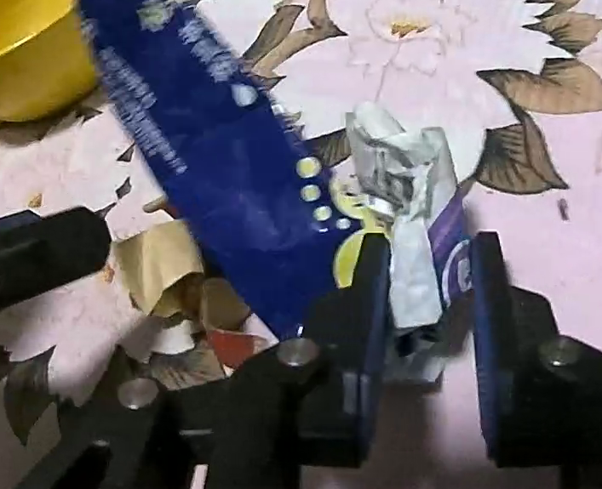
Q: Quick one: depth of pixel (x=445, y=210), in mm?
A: 119 mm
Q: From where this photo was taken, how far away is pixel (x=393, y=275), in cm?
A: 11.5 cm
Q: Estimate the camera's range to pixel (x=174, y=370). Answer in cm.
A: 15.4 cm
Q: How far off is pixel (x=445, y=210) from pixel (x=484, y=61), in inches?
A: 2.5 in
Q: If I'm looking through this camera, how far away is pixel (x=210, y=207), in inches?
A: 5.3 in
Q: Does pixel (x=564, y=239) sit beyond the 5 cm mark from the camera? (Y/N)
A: Y
